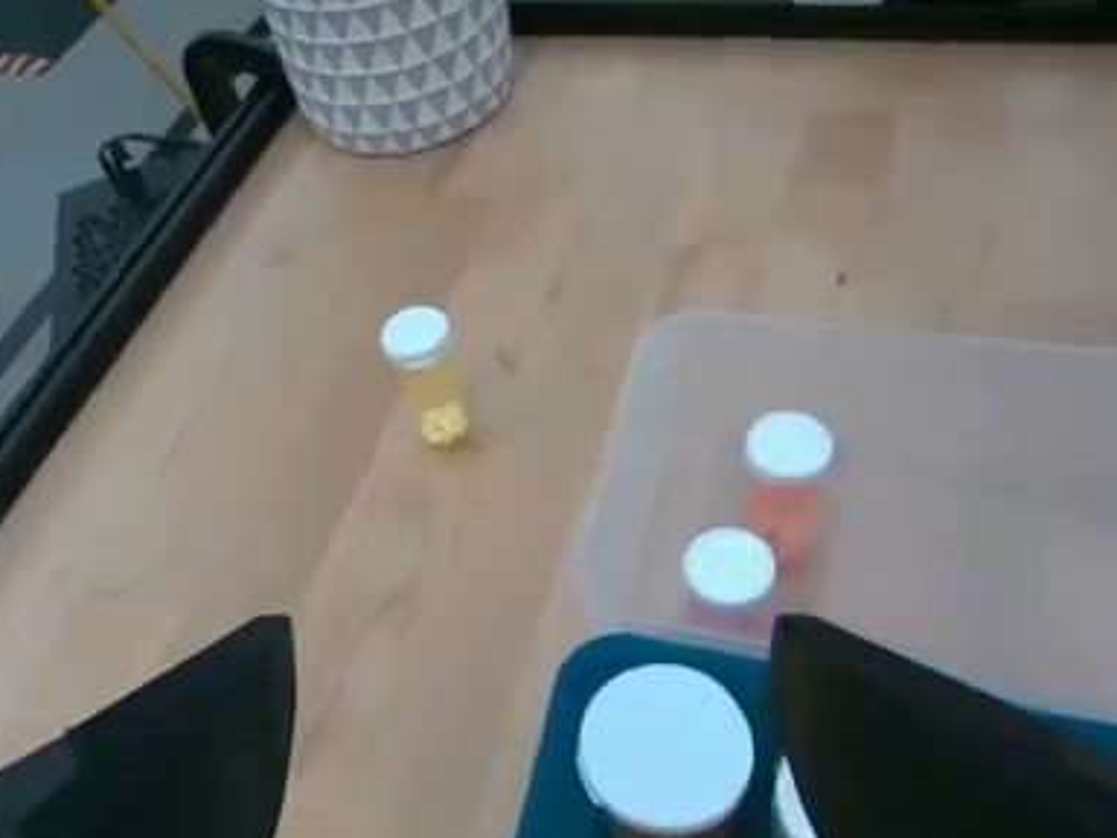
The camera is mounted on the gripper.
Quick check: is the pink-orange medicine bottle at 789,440 narrow enough for fingers that open to 0.046 m?
Answer: Yep.
Vertical direction only, in the image: which way is the white cap at 667,740 from the pink-orange medicine bottle, up or down?
Answer: down
Quick check: is the white cap at 667,740 more than 0.03 m wide?
Answer: Yep.
hey, quick one: which side does the pink-orange medicine bottle need to scoot toward to be centred horizontally in the picture?
Answer: left
